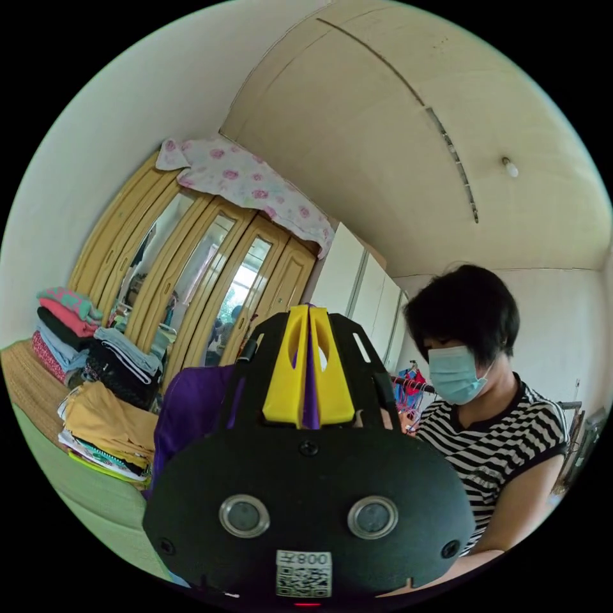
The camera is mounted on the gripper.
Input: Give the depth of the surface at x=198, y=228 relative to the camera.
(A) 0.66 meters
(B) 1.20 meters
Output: (B) 1.20 meters
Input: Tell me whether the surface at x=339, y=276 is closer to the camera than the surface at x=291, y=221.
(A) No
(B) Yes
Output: (A) No
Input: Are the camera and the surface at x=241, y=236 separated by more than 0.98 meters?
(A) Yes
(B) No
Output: (A) Yes
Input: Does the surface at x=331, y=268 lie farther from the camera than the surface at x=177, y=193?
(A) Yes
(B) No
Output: (A) Yes
